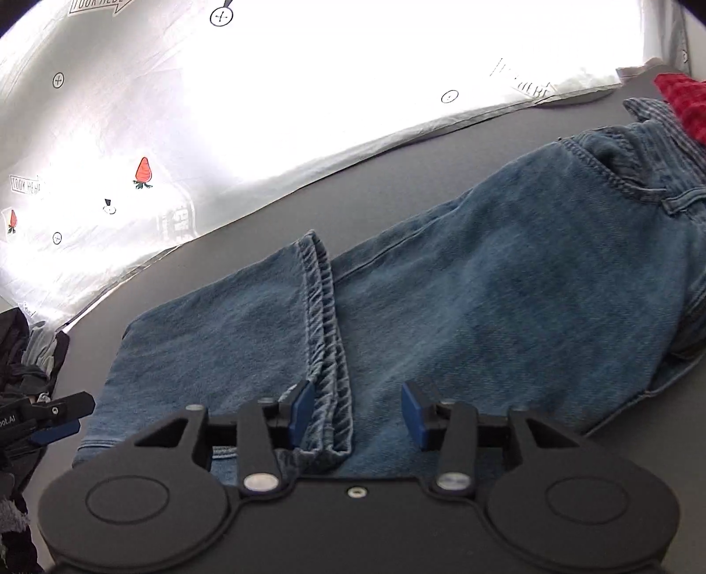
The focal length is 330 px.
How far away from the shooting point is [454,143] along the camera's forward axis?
38.4 cm

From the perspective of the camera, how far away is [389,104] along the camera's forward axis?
376 millimetres

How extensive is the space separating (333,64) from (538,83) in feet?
1.002

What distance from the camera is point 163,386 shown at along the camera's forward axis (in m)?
0.252

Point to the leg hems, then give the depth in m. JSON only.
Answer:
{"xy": [324, 336], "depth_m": 0.218}

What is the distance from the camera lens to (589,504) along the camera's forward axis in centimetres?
4.1

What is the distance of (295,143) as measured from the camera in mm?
408

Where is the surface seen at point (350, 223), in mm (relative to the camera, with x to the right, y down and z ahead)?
(-11, -90, 348)

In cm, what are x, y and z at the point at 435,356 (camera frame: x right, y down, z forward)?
(4.1, 2.7, 17.5)

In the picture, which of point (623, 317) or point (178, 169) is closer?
point (623, 317)

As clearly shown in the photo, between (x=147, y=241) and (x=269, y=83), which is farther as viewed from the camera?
(x=147, y=241)

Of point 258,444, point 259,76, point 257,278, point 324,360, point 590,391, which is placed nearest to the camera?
point 258,444

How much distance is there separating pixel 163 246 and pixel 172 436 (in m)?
0.547

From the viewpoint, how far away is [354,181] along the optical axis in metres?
0.409

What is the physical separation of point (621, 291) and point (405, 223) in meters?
0.179

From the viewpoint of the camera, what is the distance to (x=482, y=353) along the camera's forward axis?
16.1 centimetres

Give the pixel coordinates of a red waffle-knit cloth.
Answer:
[688,106]

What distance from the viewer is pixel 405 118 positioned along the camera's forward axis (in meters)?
0.400

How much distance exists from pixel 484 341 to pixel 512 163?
14.9 cm
